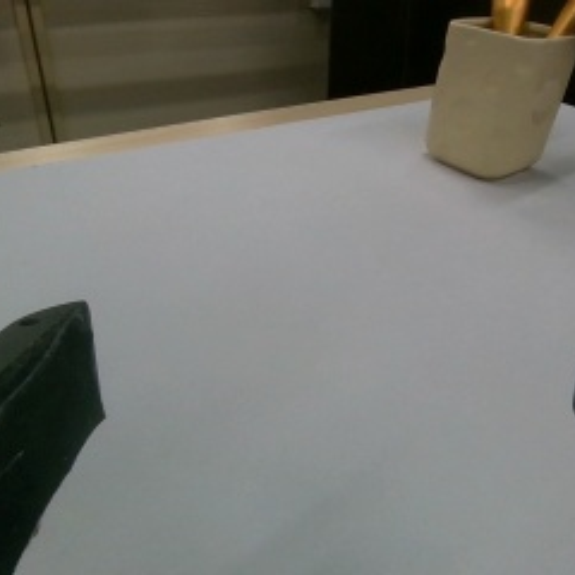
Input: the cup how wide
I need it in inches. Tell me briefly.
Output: I'd put it at 3.8 inches.
